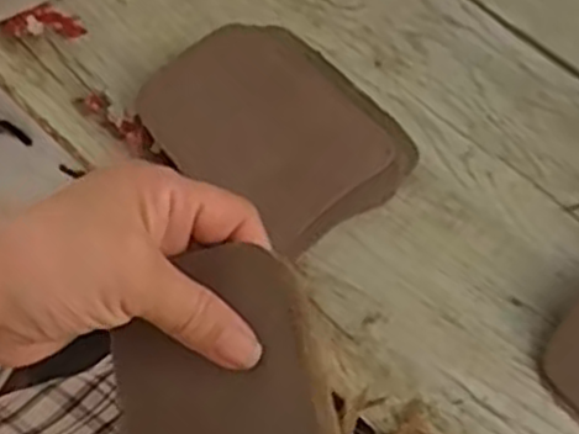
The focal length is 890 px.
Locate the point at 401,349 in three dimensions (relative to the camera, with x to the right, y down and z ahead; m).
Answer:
(0.052, 0.063, 0.436)

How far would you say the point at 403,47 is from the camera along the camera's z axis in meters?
0.506

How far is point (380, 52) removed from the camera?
0.502m

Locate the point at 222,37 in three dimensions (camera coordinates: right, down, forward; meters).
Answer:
(-0.035, -0.091, 0.459)

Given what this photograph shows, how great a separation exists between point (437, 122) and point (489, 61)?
4.8 cm

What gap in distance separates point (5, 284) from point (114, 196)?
0.167 ft

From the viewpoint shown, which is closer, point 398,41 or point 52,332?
point 52,332

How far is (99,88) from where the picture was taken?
470 mm

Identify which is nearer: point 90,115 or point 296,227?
point 296,227

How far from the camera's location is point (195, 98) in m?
0.438

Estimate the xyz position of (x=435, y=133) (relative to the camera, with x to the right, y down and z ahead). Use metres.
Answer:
(0.073, -0.042, 0.485)

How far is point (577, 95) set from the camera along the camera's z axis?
505mm

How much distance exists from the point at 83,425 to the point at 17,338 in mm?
131

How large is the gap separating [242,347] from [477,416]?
0.158 m

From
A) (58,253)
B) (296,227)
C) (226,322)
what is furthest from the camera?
(296,227)

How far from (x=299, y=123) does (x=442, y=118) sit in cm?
9.1

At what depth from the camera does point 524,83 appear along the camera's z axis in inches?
19.80

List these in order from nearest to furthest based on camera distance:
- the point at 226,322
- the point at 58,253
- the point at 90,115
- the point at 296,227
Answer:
1. the point at 58,253
2. the point at 226,322
3. the point at 296,227
4. the point at 90,115

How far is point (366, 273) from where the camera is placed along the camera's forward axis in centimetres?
44.9

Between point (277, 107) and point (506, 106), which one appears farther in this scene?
point (506, 106)

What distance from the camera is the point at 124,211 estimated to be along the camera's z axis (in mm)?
308

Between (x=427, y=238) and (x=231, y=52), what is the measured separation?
5.29 inches

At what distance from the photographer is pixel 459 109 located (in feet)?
1.619
